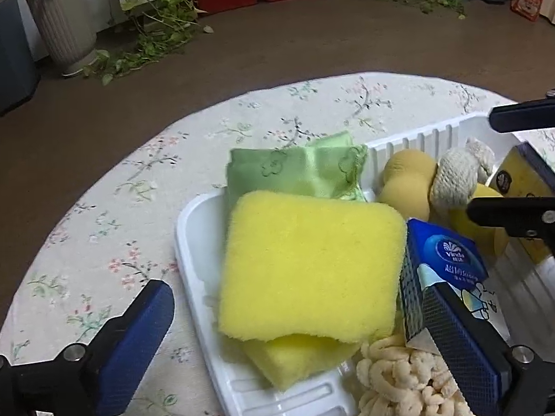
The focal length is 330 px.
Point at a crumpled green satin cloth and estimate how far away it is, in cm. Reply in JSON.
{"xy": [299, 167], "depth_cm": 16.7}
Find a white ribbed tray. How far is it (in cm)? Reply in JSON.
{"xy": [194, 259], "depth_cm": 17.1}
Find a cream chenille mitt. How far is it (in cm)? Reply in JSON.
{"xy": [404, 396], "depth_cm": 12.2}
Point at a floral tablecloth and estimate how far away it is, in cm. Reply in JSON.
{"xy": [131, 196], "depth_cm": 23.1}
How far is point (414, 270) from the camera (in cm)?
14.7
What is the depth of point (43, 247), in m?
0.20
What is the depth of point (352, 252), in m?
0.12
